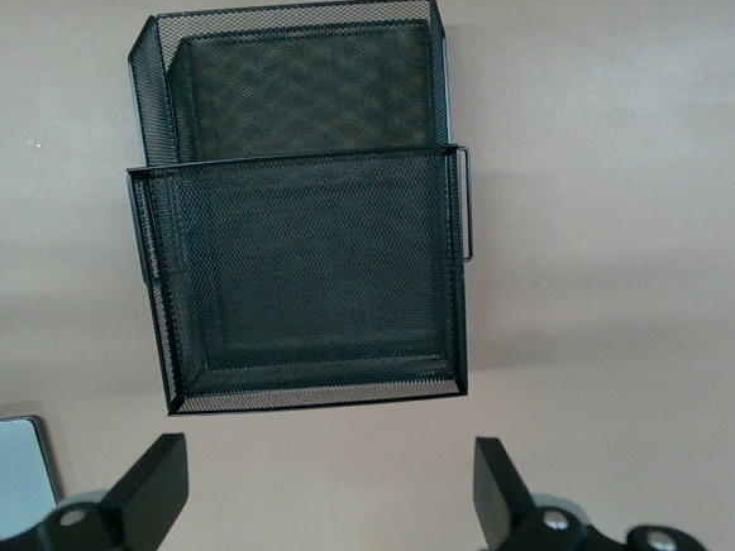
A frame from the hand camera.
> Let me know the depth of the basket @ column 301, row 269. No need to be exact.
0.53 metres.
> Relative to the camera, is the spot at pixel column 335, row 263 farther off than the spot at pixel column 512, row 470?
Yes.
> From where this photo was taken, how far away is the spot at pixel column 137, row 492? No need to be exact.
0.12 metres.
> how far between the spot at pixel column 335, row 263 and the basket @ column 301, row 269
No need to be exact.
0.04 metres.
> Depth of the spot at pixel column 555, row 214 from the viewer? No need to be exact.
0.52 metres.
